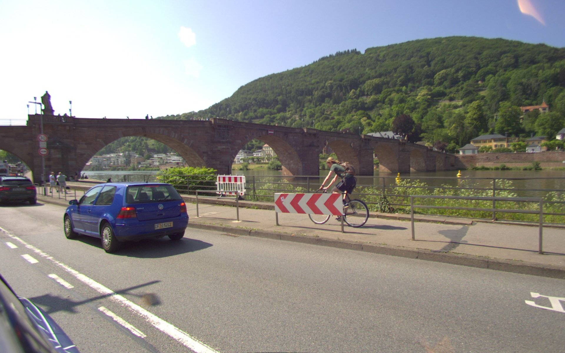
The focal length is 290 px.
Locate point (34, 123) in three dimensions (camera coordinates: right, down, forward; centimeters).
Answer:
(-3426, -715, 4130)

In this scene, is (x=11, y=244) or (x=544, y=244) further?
(x=11, y=244)

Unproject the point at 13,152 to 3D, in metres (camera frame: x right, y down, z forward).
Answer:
(-36.31, -3.06, 40.25)

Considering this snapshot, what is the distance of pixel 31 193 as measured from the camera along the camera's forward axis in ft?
55.8

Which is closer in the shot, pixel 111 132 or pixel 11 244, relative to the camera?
pixel 11 244

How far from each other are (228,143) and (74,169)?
2645 cm

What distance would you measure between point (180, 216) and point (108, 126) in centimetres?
4886

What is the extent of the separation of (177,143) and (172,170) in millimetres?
38156

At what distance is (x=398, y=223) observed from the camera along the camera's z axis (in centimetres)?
783

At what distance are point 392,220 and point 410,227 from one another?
993 mm

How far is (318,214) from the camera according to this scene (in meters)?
7.16

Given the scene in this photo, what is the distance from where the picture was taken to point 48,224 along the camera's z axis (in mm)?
10807

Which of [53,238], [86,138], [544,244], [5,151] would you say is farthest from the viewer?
[86,138]

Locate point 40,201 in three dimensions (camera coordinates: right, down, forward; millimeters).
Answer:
(-16662, 1759, 20568)

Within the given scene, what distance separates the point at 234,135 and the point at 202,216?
183ft

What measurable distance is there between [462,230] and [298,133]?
70.9 m

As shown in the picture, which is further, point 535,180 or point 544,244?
point 535,180

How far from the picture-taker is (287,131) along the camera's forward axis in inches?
2916

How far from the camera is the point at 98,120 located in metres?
46.2

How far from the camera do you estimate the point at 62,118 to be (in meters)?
42.5

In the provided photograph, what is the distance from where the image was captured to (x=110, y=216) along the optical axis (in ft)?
19.1

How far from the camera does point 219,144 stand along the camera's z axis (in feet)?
194

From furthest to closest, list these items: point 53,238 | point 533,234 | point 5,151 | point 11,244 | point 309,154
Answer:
point 309,154 > point 5,151 > point 53,238 > point 11,244 > point 533,234
